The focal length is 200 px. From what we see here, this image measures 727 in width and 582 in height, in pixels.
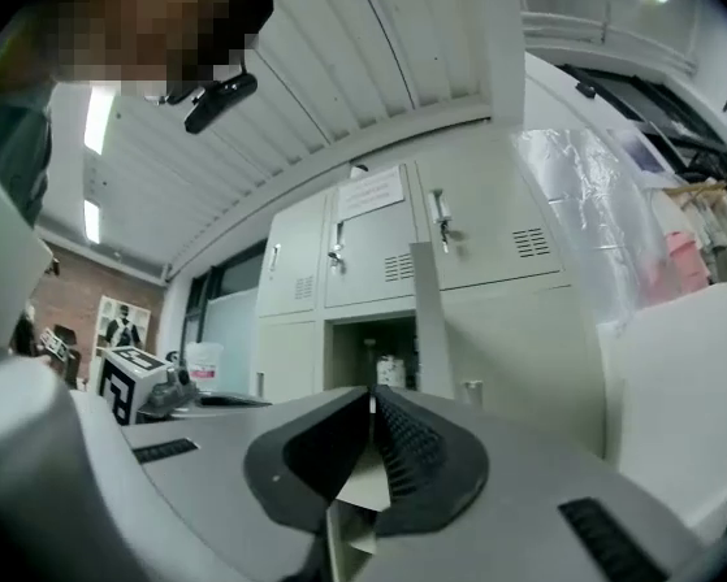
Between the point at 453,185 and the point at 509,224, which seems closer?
the point at 509,224

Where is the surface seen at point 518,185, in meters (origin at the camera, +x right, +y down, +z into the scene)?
(0.355, -0.246, 0.345)

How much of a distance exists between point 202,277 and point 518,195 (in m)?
4.14

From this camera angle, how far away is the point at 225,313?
7.184ft

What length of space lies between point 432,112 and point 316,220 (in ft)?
4.68

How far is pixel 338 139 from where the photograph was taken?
1518mm

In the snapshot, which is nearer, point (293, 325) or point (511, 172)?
point (511, 172)

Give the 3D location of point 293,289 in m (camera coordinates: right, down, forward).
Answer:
(-0.218, -0.006, 0.592)

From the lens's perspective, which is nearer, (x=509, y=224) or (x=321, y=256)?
(x=509, y=224)

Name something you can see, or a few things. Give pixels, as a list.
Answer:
- edge-on door (431, 333)

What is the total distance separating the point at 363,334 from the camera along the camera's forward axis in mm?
591

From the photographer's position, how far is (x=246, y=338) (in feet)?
6.02

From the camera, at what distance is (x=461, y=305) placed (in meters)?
0.35

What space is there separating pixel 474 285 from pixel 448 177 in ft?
0.99

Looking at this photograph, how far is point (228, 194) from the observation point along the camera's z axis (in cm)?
189.2

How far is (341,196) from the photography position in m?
0.60

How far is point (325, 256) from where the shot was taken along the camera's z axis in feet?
1.85

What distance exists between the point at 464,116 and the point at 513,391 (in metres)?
1.65
